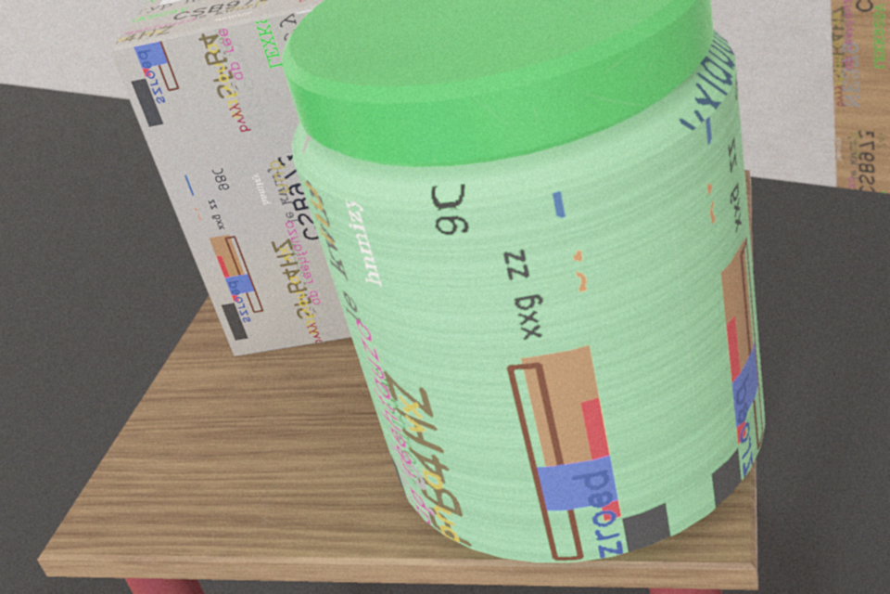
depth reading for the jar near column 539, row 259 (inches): 7
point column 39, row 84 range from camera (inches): 140
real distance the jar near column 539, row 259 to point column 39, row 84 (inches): 145
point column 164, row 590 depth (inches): 11
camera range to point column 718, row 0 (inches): 114
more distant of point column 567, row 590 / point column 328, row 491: point column 567, row 590
